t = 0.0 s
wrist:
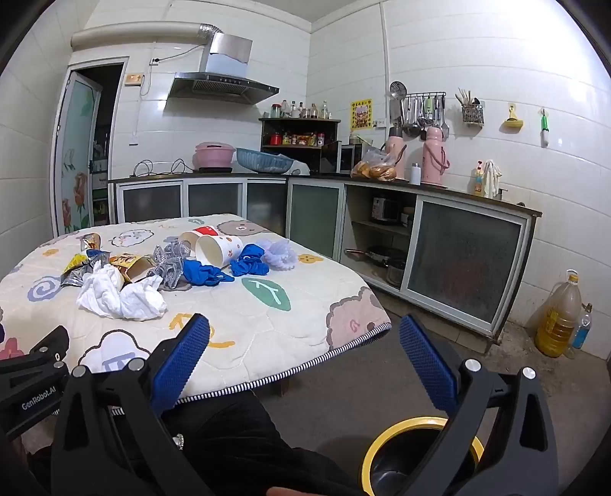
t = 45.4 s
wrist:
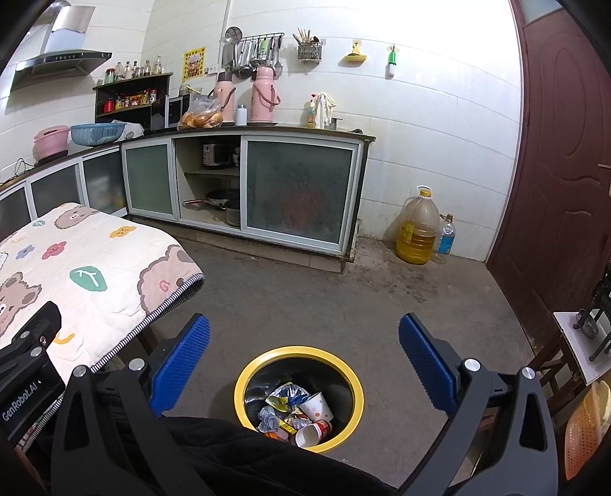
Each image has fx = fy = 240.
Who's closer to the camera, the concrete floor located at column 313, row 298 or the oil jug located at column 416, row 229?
The concrete floor.

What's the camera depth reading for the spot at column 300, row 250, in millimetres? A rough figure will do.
1300 mm.

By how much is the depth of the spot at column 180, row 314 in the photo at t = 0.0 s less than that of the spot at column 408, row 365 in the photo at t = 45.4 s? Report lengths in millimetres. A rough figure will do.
513 mm.

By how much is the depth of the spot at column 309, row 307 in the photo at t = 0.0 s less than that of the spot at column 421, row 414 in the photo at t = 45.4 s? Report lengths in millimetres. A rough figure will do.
231 mm.

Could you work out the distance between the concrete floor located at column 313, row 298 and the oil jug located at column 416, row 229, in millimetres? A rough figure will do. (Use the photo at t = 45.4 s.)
804 mm.

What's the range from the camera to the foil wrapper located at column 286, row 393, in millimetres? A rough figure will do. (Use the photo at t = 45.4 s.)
550 mm.

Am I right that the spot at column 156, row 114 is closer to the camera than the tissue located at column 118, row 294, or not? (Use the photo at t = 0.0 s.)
No.

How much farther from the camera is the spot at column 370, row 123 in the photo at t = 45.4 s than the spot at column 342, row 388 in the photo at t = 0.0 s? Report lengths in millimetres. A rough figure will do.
599 mm.

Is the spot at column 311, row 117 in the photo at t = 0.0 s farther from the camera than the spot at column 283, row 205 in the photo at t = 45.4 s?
Yes.

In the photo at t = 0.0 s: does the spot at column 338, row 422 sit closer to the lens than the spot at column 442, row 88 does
Yes.

